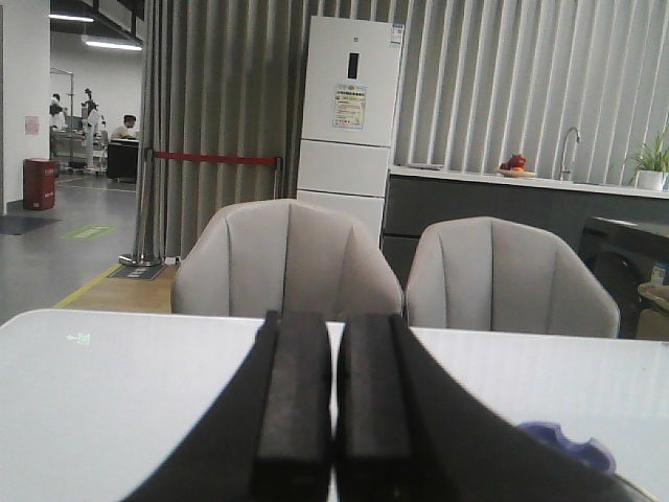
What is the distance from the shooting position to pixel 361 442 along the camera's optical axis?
8.0 centimetres

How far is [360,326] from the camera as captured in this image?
108 millimetres

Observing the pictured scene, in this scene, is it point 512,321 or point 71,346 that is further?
point 512,321

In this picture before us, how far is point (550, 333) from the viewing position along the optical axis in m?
1.195

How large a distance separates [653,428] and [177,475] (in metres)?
0.745

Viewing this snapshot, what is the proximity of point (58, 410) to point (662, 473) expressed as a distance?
0.649 meters

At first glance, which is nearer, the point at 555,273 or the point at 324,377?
the point at 324,377

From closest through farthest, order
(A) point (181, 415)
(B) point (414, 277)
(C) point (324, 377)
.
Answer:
(C) point (324, 377) → (A) point (181, 415) → (B) point (414, 277)

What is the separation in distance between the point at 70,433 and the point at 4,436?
0.059 meters

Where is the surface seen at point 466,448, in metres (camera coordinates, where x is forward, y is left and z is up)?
(0.069, -0.018, -0.029)

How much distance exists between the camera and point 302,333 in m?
0.103

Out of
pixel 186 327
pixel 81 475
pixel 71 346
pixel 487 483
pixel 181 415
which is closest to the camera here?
pixel 487 483

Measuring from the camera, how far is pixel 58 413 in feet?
1.823

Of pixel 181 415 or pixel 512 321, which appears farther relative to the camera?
pixel 512 321

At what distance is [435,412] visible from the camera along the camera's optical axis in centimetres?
7.7

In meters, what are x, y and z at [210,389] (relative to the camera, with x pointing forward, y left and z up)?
(0.633, 0.152, -0.195)

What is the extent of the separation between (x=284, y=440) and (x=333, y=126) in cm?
318.0

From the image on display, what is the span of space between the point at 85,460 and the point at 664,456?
2.005ft

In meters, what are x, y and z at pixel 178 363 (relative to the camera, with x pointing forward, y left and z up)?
(0.693, 0.210, -0.179)

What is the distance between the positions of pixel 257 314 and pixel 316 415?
1094 millimetres

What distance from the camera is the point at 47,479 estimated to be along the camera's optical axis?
45.4 centimetres

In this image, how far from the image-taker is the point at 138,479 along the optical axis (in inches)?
18.38

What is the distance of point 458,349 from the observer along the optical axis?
2.741 ft
